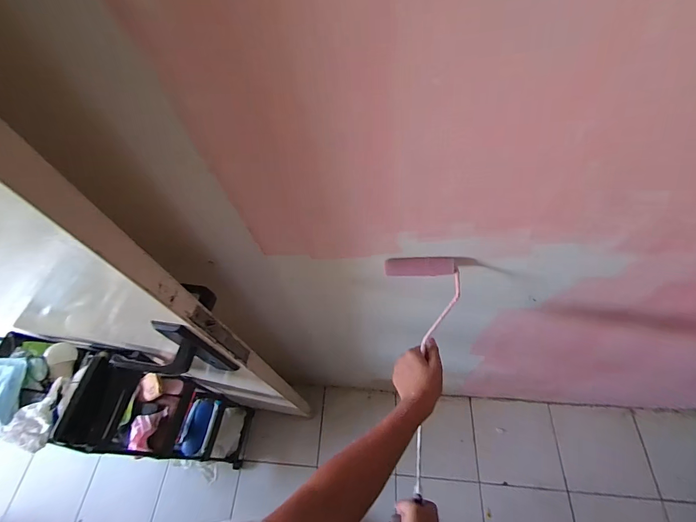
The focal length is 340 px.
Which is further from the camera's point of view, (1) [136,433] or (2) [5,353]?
(1) [136,433]

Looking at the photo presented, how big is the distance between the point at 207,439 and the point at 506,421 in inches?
45.17

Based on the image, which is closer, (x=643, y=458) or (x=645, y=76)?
(x=645, y=76)

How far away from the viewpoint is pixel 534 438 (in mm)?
1406

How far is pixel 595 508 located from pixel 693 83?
1582 millimetres

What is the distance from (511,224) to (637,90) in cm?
20.9

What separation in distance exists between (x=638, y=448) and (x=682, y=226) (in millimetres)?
1353

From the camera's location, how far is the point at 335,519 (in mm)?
441

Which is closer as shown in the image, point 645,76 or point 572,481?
point 645,76

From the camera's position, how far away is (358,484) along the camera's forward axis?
46.8cm

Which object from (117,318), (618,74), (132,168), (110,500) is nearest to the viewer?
(618,74)

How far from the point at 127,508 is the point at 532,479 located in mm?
1612

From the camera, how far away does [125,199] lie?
1.637 ft

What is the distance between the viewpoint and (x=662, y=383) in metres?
1.293

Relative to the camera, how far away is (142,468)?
1457mm

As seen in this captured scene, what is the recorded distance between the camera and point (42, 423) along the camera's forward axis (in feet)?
2.179

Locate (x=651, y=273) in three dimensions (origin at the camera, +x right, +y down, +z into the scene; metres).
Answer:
(0.487, 0.018, 0.559)

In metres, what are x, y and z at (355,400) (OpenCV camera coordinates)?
(0.030, 0.615, 1.542)

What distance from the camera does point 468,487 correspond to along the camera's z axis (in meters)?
1.347

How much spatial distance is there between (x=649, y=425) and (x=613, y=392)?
185 mm

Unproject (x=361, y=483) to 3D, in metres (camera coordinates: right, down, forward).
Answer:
(0.017, 0.298, 0.470)

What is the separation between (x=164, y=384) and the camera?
0.968m

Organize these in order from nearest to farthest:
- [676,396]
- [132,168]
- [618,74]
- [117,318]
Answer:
[618,74] < [132,168] < [117,318] < [676,396]
